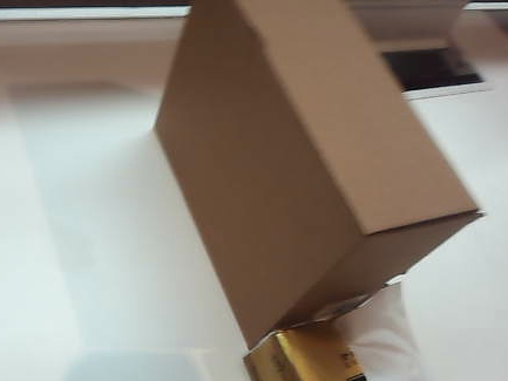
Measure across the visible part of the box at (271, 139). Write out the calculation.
Real size ~ 19.6 cm
Opposite edges: (178, 181), (397, 83)
Size in the image = sqrt((397 - 178)**2 + (181 - 83)**2) = 240 px
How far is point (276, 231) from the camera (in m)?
0.356
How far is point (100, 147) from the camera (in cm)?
48.3
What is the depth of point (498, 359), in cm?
49.4
